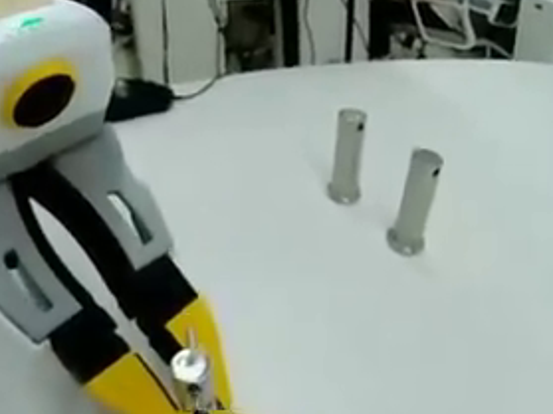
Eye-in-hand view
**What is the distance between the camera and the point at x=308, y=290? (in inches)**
9.2 inches.

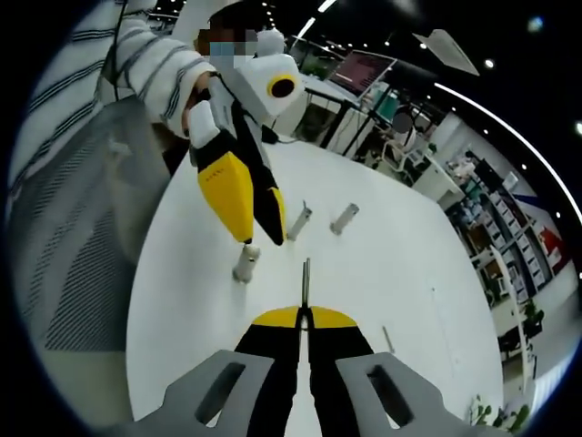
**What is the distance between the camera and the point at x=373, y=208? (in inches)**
19.0 inches.

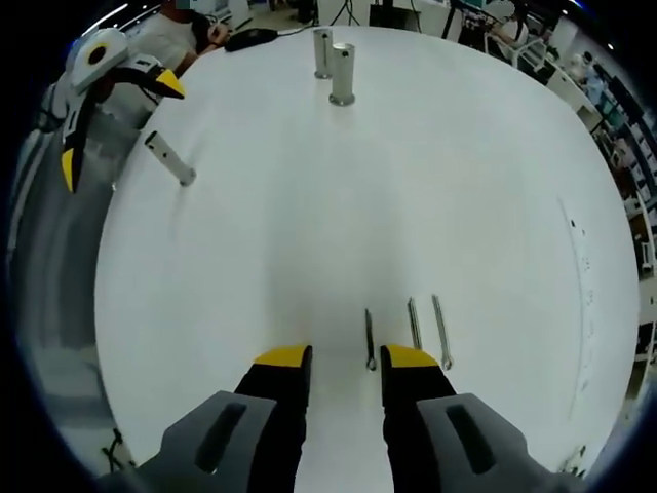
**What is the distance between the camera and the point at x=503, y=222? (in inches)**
5.7 inches.

